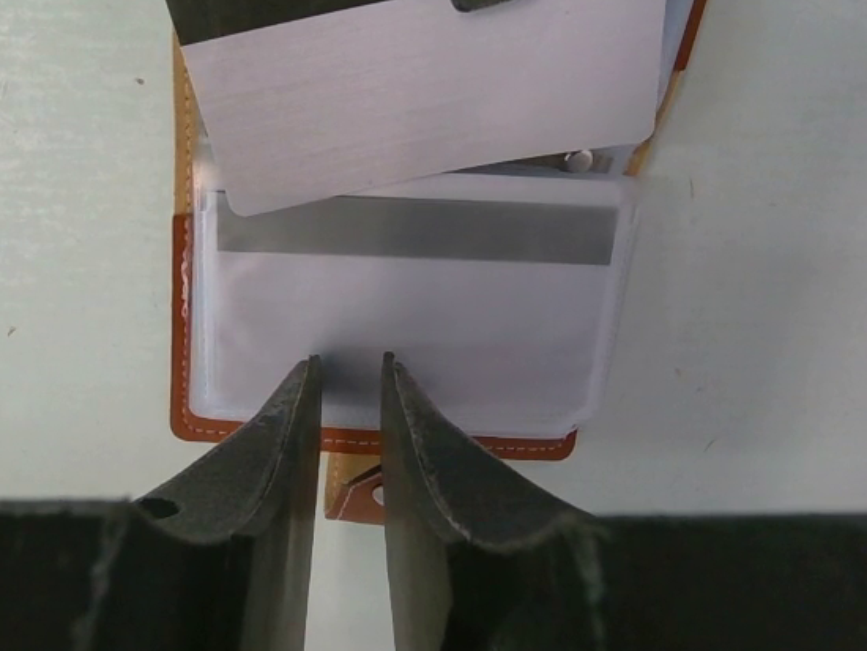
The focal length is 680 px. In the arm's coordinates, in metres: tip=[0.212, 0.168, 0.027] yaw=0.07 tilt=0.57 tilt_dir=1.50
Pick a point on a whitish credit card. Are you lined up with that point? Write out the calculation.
Whitish credit card: at (423, 66)
Spot straight below the gripper: (347, 368)
Error right in the image ≈ 0.015 m
Error up in the image ≈ 0.064 m
Image right, in the arm's axes = (cos(yaw), sin(yaw)) = (cos(0.07), sin(0.07)) = (0.998, 0.070)
Image up, in the arm's axes = (-sin(yaw), cos(yaw)) = (-0.070, 0.998)
Move = error right × image right + error up × image up = 0.015 × (0.998, 0.070) + 0.064 × (-0.070, 0.998) = (0.010, 0.065) m
Goal = tip + move = (0.212, 0.168) + (0.010, 0.065) = (0.222, 0.233) m
Distance to move = √(0.010² + 0.065²) = 0.066 m
Lined up (within 0.02 m)? 0.066 ≥ 0.02, so no
